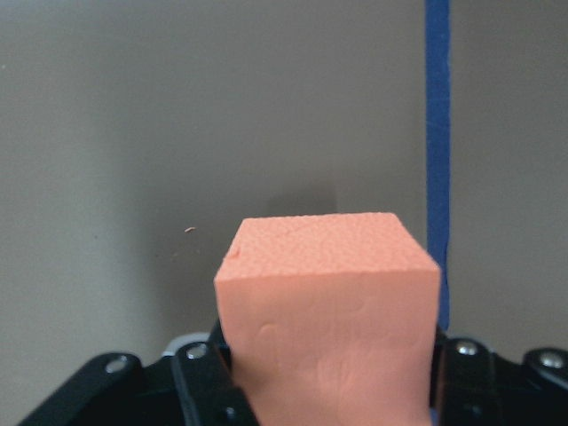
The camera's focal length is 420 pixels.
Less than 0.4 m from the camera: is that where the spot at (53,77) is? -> Yes.
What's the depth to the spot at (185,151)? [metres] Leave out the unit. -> 0.18
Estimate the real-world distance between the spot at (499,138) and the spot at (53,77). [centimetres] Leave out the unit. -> 19
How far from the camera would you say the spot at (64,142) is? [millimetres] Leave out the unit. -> 184
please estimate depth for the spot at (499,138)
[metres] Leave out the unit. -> 0.17
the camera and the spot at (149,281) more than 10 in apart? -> No.
